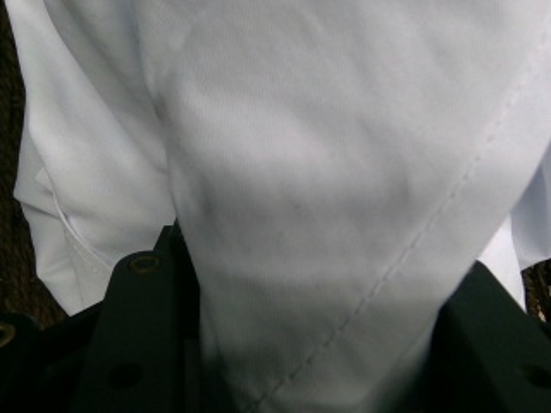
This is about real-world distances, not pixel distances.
Operator: how far away is pixel (150, 358) from pixel (166, 326)
No need to be exact.
Robot: 7 mm
Operator: Find the distance between pixel (150, 358) and the camera. No need to be exact.
Robot: 53 mm
Operator: Estimate the camera's range to pixel (169, 339). No need to be exact.
Robot: 57 mm
Operator: Work out how far pixel (97, 367) is from pixel (136, 310). No need to be exact.
Robot: 13 mm
Operator: Quick one: depth of pixel (166, 326)? No need to be exact.
Robot: 59 mm
